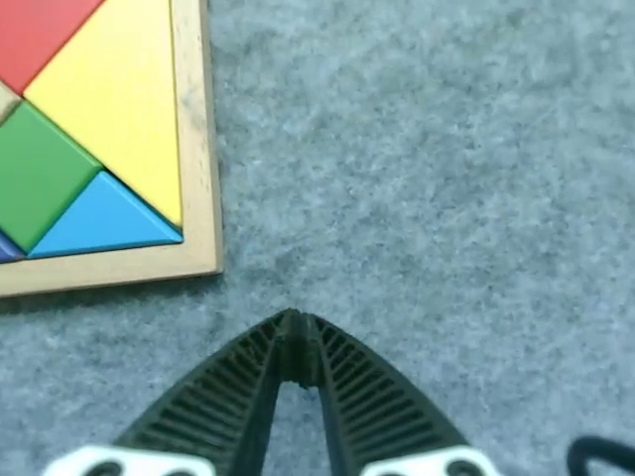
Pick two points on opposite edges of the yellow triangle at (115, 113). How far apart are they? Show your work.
Real span ≈ 4.0 cm
Opposite edges: (49, 117), (175, 111)
Apparent span = sqrt((175 - 49)^2 + (117 - 111)^2) = 126 px
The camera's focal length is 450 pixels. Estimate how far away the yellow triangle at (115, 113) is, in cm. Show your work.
Depth = focal length * real span / apparent span = 450 * 4.0 / 126 = 14.3 cm
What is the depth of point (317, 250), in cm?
13.5
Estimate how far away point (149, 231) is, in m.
0.13
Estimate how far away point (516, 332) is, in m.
0.13
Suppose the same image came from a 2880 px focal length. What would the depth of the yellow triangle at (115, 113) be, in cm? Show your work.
Depth = focal length * real span / apparent span = 2880 * 4.0 / 126 = 91.4 cm
